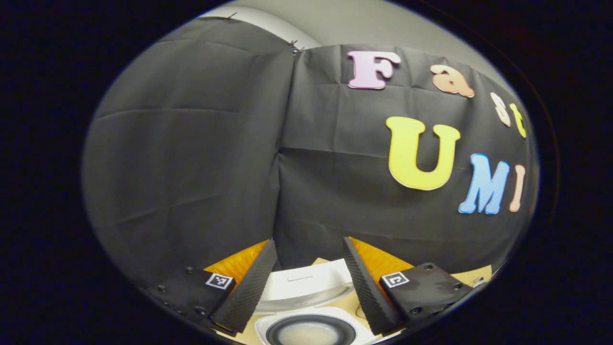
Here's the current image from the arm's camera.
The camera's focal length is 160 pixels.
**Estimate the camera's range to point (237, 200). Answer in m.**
I'd estimate 0.66 meters.

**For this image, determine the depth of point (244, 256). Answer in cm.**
About 10 centimeters from the camera.

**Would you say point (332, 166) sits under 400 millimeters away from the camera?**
no

